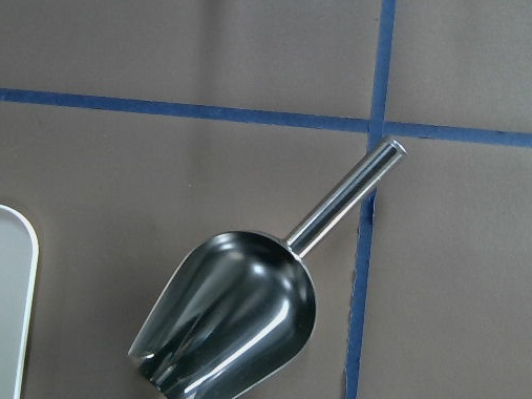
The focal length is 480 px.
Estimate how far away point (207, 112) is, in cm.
37.0
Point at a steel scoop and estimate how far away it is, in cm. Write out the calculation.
Position in the image: (231, 318)
Edges: (158, 388), (400, 146)
Span in the image = √((400 − 158)² + (388 − 146)²) = 342 px
Physical span ≈ 23.5 cm
Distance = focal length × physical span ÷ span in the image = 480 × 23.5 ÷ 342 = 33.0 cm
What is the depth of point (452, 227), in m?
0.354
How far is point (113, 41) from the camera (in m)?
0.378
